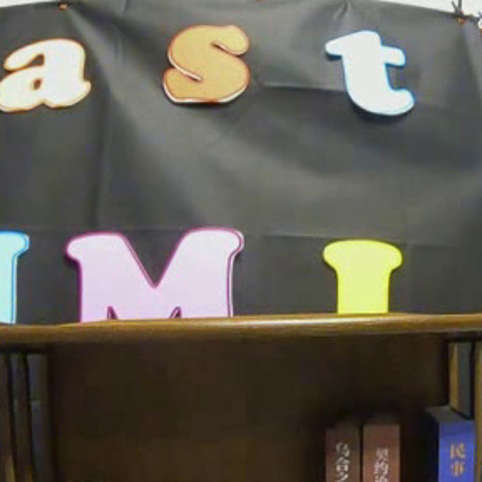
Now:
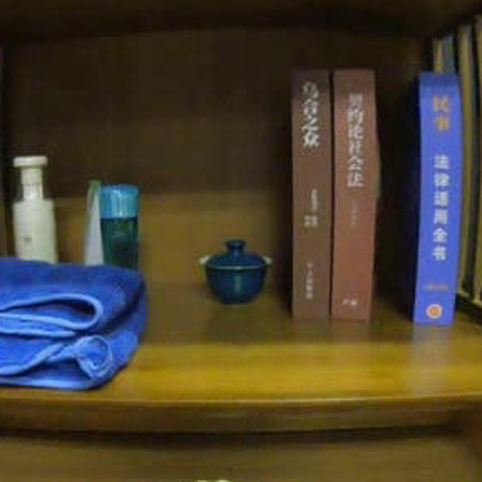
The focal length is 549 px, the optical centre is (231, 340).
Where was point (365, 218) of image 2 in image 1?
out of view
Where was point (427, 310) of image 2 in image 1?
out of view
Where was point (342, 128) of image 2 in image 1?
[369, 478]
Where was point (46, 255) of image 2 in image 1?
out of view
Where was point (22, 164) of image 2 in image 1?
out of view
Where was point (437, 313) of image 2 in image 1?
out of view
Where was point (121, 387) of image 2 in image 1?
out of view
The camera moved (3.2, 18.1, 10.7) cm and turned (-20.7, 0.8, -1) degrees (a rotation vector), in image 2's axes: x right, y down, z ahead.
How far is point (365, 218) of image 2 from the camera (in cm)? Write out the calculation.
Match in image 1: out of view, so can't triangulate
Depth: about 47.8 cm
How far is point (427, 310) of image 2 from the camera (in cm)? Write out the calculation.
Match in image 1: out of view, so can't triangulate
Depth: about 49.2 cm
